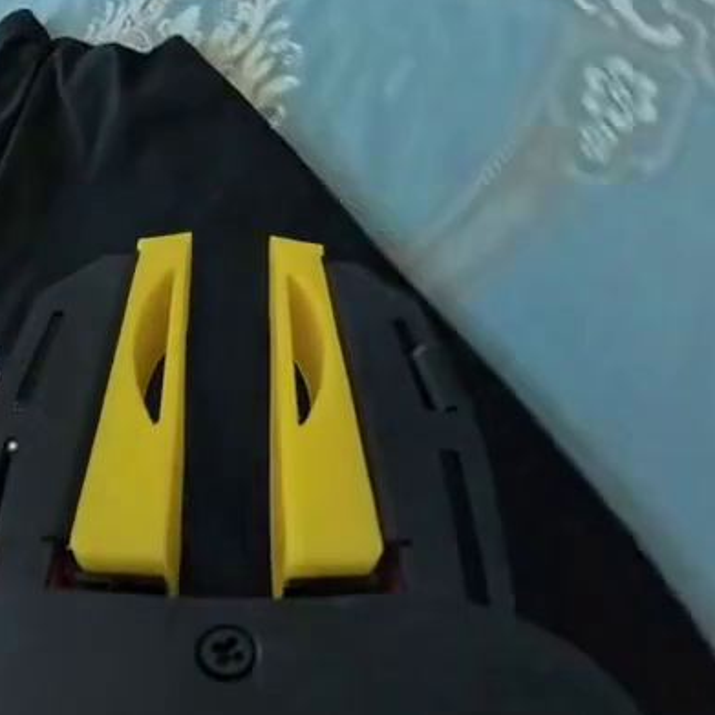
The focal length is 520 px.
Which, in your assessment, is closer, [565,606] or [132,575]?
[132,575]

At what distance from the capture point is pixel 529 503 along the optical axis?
177 mm

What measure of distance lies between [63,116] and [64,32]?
12.5 cm

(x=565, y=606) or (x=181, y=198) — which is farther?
(x=181, y=198)

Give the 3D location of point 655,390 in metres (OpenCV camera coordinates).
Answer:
(0.105, 0.015, 0.171)

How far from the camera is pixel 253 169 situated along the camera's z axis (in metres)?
0.228

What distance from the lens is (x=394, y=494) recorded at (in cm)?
7.5

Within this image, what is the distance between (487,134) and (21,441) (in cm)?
19.9

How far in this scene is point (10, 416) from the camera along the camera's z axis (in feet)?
0.226

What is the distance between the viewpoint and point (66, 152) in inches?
11.07

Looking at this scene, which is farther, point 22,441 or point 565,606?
point 565,606

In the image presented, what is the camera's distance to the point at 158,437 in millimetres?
73

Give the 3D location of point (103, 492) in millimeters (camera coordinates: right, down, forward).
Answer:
(-34, 20, 65)

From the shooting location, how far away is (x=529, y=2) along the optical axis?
0.634 feet

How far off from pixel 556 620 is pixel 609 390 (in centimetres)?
8.1

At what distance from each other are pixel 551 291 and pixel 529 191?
0.040 m

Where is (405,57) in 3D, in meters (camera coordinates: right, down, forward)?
(0.028, -0.136, 0.215)

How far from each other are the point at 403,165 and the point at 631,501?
158 mm

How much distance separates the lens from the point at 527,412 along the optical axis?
0.593 ft

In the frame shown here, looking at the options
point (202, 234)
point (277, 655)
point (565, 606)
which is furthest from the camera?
point (202, 234)

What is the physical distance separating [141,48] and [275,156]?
0.548ft

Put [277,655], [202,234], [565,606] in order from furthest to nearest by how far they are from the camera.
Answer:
1. [202,234]
2. [565,606]
3. [277,655]

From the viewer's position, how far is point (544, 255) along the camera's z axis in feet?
0.621
